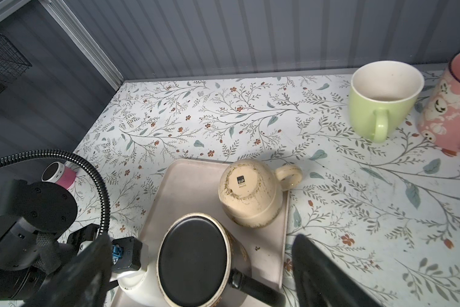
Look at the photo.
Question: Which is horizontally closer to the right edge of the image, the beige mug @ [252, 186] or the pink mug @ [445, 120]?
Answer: the pink mug

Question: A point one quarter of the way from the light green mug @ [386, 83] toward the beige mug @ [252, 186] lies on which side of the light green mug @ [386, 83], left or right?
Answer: left

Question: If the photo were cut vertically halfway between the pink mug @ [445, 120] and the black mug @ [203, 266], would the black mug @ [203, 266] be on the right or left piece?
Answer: left

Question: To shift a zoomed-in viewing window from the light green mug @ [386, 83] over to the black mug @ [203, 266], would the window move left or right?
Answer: left

